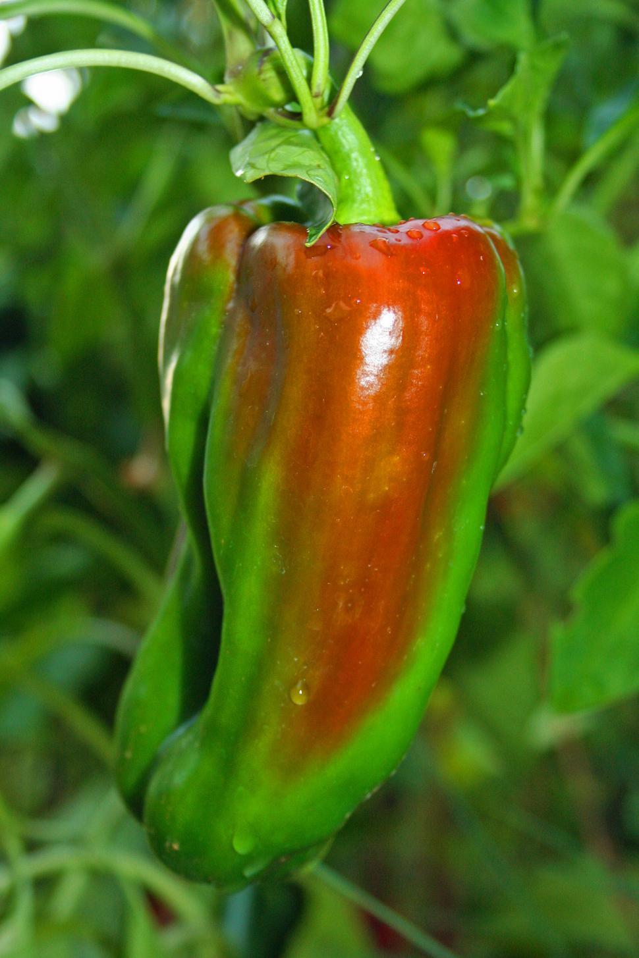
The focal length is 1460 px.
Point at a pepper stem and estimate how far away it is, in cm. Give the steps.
Pixel: (356, 172)
Opposite edges: (336, 117), (375, 222)
Span in pixels = √((375 − 336)² + (222 − 117)²) = 112 px
Physical span ≈ 2.1 cm
Depth = focal length × physical span ÷ span in pixels = 1460 × 2.1 ÷ 112 = 27.4 cm
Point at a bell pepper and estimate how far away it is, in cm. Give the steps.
Pixel: (320, 521)
Opposite edges: (229, 885), (396, 224)
Span in pixels = √((396 − 229)² + (885 − 224)²) = 682 px
Physical span ≈ 12.5 cm
Depth = focal length × physical span ÷ span in pixels = 1460 × 12.5 ÷ 682 = 26.8 cm
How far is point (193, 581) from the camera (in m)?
0.30
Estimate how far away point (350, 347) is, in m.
0.26
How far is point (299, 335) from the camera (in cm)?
25.9
